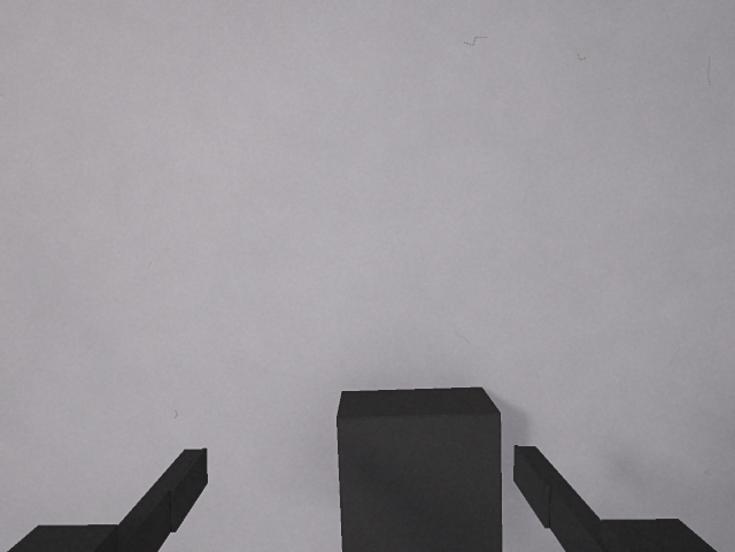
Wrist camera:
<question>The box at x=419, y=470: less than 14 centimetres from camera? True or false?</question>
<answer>False</answer>
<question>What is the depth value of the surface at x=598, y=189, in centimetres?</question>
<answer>23 centimetres</answer>
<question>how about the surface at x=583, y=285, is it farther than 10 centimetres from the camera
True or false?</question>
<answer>True</answer>
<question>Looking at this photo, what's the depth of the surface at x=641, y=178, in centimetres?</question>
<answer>22 centimetres</answer>
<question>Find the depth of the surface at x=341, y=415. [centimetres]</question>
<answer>20 centimetres</answer>
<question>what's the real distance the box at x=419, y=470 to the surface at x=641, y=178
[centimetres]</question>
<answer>17 centimetres</answer>
